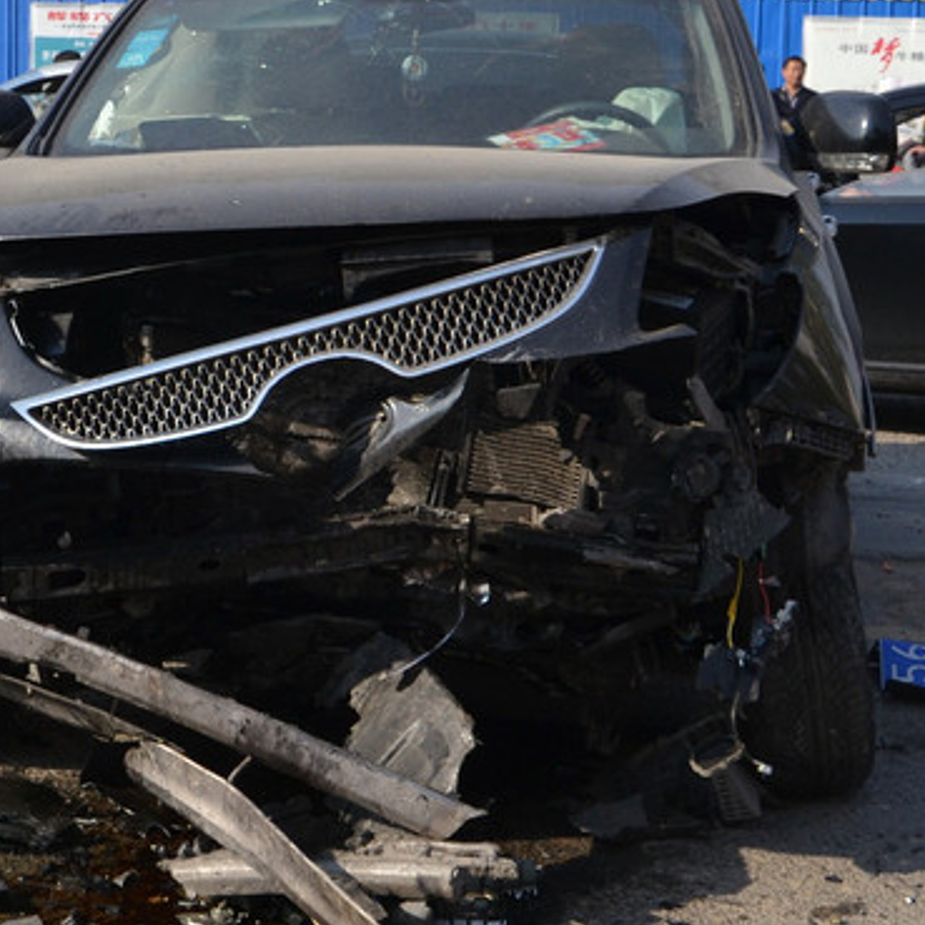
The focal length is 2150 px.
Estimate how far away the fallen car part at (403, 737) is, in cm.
370.9
